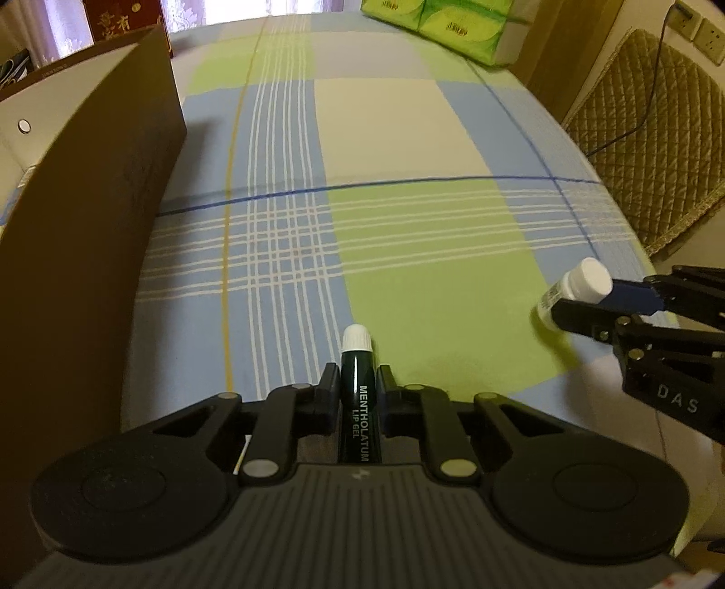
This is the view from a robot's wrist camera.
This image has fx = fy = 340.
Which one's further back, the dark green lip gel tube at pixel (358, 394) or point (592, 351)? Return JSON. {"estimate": "point (592, 351)"}
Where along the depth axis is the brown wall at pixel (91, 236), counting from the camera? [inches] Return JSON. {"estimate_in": 5.3}
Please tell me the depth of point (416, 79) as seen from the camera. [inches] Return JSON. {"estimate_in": 13.3}
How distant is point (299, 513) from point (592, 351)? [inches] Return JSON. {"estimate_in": 9.1}
